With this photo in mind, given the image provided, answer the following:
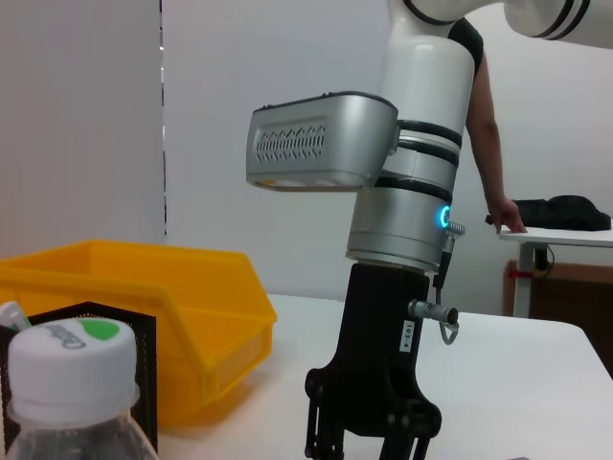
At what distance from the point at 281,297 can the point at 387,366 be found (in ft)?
1.719

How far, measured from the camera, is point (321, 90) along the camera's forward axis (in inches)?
32.59

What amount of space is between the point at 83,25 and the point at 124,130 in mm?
145

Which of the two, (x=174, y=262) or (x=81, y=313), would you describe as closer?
(x=81, y=313)

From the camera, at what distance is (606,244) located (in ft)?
6.054

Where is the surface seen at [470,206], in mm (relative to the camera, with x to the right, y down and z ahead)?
(788, -121, 2705)

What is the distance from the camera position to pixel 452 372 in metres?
0.595

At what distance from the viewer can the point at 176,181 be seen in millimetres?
904

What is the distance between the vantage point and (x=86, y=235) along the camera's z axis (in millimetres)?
721

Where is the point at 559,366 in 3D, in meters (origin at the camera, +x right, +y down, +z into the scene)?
(0.270, 0.139, 0.613)

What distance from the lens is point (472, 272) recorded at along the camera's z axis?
2761mm

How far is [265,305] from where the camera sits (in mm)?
557

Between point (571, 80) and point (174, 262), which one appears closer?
point (174, 262)

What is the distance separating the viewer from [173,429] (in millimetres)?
469

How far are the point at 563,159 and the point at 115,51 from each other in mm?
2203

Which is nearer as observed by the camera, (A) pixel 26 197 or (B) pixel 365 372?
(B) pixel 365 372

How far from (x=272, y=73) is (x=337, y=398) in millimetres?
587
